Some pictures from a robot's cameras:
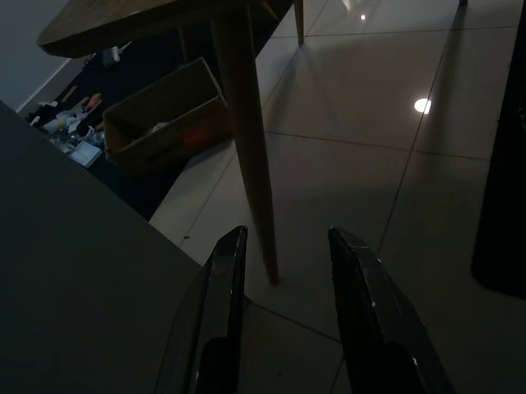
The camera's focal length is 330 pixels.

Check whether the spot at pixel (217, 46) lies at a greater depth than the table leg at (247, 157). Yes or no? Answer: No.
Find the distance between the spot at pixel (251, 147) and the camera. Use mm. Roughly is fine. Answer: About 508 millimeters.
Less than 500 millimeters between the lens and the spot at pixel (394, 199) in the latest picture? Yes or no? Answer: No.
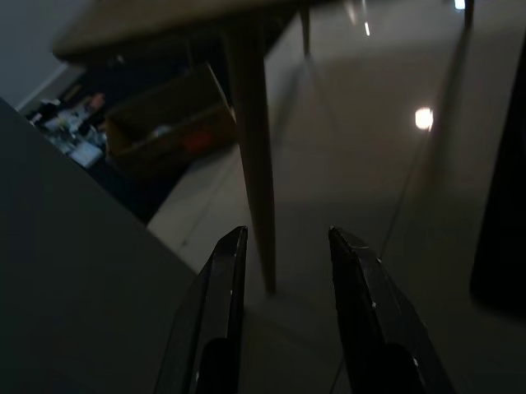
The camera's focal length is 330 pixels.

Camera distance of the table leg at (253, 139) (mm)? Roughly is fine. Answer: About 479 millimeters.
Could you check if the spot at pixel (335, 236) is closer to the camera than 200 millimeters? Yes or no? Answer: Yes.
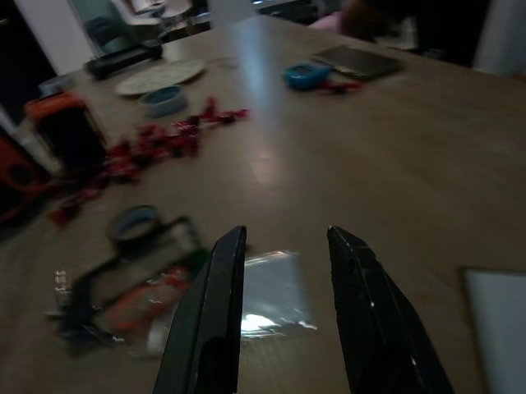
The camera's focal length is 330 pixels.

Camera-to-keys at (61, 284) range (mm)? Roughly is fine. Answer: About 275 millimeters.
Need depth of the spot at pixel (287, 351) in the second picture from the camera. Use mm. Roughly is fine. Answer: About 803 millimeters.
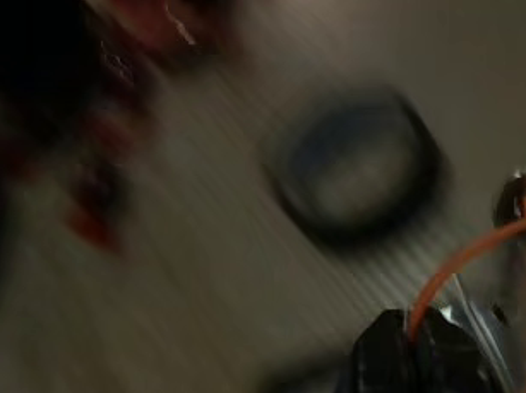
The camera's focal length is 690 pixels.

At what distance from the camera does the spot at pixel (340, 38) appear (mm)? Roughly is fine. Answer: About 269 millimeters.
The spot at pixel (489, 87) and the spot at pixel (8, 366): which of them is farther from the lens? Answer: The spot at pixel (8, 366).
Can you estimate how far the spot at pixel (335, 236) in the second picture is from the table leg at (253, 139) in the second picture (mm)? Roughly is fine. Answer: About 386 millimeters.
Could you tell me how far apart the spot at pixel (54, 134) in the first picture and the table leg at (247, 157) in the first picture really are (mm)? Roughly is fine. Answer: About 1399 millimeters.
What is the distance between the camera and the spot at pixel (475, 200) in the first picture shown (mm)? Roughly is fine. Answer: About 835 millimeters.
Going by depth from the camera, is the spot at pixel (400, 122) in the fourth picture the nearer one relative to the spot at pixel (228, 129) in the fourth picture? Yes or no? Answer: Yes.
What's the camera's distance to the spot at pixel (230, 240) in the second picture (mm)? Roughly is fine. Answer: About 99 millimeters.
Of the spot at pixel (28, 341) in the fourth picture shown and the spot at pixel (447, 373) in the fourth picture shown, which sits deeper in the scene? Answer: The spot at pixel (28, 341) in the fourth picture shown.
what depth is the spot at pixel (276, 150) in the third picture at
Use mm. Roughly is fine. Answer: About 374 millimeters.
